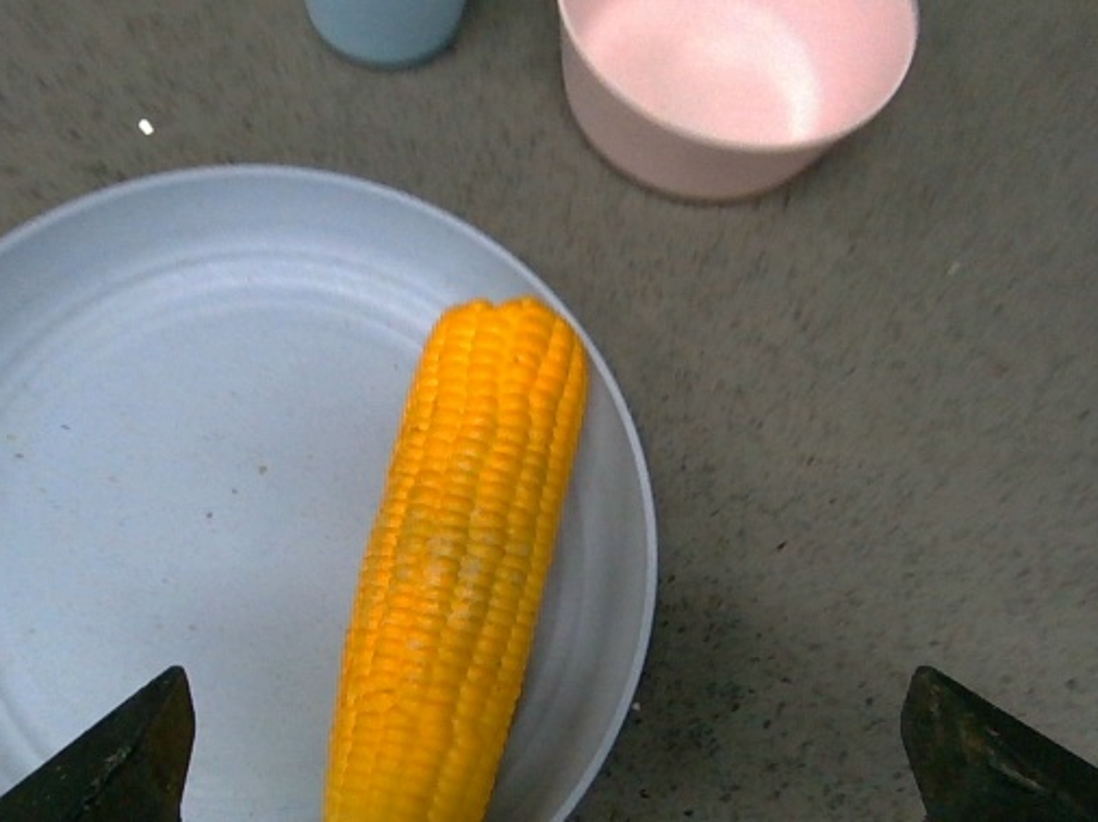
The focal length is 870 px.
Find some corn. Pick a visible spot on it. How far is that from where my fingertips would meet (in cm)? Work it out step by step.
Where the fingertips would meet: pixel (526, 690), depth ≈ 10.0 cm
Corn: pixel (461, 549), depth ≈ 20.8 cm
Ahead = object depth − fingertip depth = 20.8 − 10.0 = 10.8 cm
Right of the fingertips ≈ -0.7 cm
Down from the fingertips ≈ -1.0 cm
Straight-line distance = √(ahead² + right² + down²) = √(10.8² + (-0.7)² + (-1.0)²) = 10.9 cm
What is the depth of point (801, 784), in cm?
25.0
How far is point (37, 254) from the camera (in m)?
0.25
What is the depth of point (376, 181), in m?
0.30
